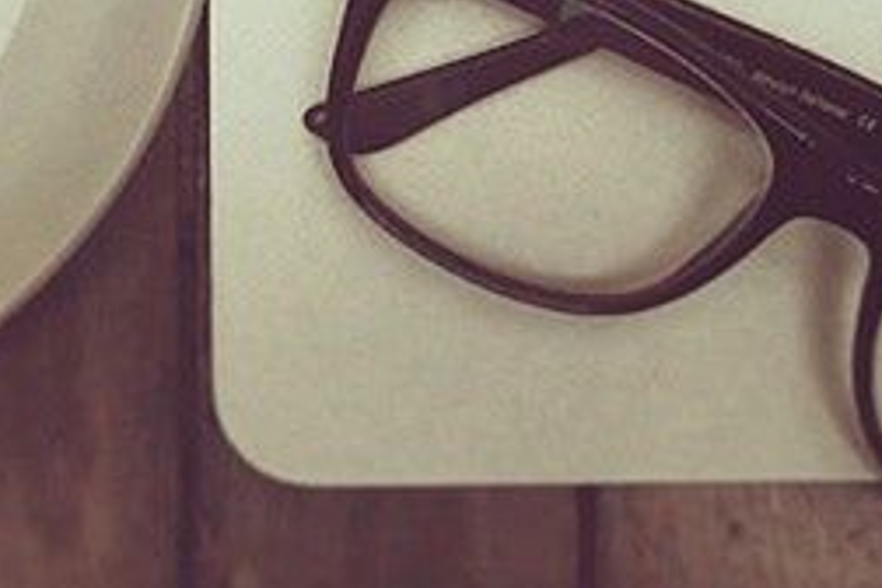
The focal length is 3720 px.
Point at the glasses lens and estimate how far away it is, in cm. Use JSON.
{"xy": [544, 145], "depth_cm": 48.7}
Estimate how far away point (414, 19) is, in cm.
48.9
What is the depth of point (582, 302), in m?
0.476
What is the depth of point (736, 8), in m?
0.489
